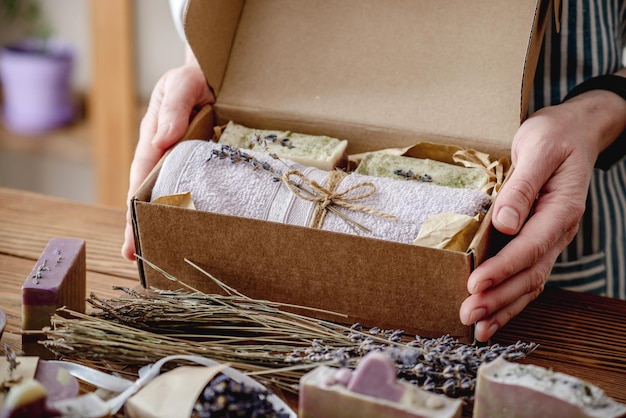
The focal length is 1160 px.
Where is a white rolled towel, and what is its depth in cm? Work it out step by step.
Position in the image: (293, 209)
Edges: (158, 176), (482, 212)
Apparent size = √((482 - 158)² + (212 - 176)²) = 326 px
Actual size ≈ 22.2 cm
Depth = focal length × actual size / apparent size = 1160 × 22.2 / 326 = 79.0 cm
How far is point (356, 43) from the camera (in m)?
0.93
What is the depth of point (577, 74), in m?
0.93
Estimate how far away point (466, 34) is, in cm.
90.0
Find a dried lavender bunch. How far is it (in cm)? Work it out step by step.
Position in the image: (417, 358)
Edges: (287, 356), (533, 350)
Apparent size = √((533 - 287)² + (356 - 350)²) = 246 px
Actual size ≈ 14.5 cm
Depth = focal length × actual size / apparent size = 1160 × 14.5 / 246 = 68.4 cm
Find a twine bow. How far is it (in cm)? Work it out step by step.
Position in the image: (333, 197)
Edges: (281, 179), (396, 218)
Apparent size = √((396 - 281)² + (218 - 179)²) = 121 px
Actual size ≈ 8.1 cm
Depth = focal length × actual size / apparent size = 1160 × 8.1 / 121 = 77.7 cm
